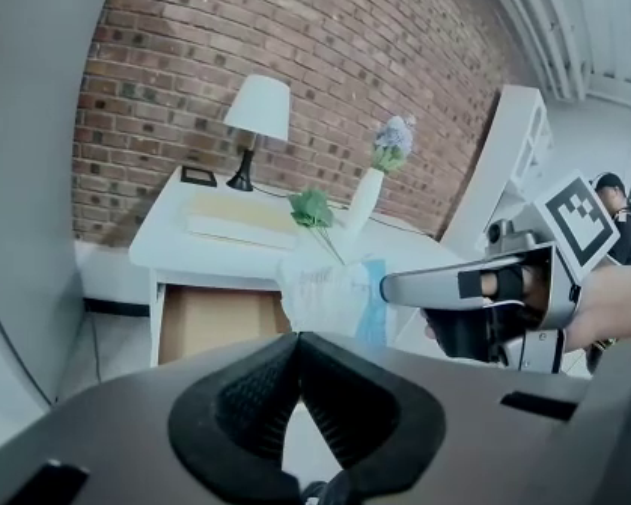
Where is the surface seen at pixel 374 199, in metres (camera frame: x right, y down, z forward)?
(0.190, -0.166, 0.710)

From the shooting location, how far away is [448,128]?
1.19 m

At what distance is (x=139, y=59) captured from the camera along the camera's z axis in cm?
45.4

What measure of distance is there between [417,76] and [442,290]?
126.7 cm

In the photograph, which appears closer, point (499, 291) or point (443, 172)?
point (499, 291)

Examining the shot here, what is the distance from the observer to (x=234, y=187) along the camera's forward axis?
71.4 cm

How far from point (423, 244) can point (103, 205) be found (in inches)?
53.48

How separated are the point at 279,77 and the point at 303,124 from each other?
0.21 m

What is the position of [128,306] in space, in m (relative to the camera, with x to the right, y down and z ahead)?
(-0.838, 0.271, 0.838)

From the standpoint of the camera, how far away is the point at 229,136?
74.0 centimetres

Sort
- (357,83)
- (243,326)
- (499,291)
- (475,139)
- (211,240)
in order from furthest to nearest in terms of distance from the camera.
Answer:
(475,139), (357,83), (243,326), (211,240), (499,291)

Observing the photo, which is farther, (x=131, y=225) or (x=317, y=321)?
(x=131, y=225)

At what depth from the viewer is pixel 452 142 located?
4.180 feet

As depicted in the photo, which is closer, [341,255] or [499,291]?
[499,291]

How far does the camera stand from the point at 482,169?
1.38 m

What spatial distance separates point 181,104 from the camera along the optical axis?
60.3cm

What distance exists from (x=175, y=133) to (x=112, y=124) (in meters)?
0.23

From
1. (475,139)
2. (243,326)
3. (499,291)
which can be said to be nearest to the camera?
(499,291)

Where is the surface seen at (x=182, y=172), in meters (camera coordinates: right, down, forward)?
(-0.420, -0.250, 0.621)

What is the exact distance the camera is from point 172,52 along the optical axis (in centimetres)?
49.0

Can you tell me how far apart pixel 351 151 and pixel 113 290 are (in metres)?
1.26

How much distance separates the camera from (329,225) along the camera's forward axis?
0.67 m

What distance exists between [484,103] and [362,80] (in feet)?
3.64
